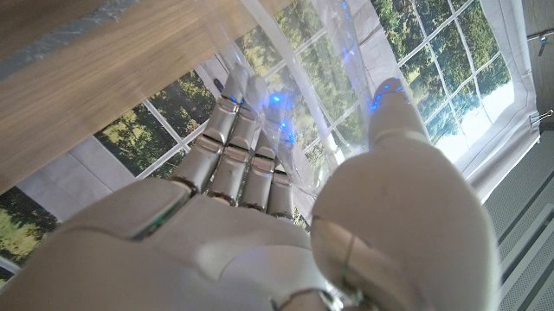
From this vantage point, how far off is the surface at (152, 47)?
246 mm
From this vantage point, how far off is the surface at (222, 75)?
427 mm
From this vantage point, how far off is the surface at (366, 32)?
522 mm
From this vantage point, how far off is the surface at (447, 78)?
623 mm
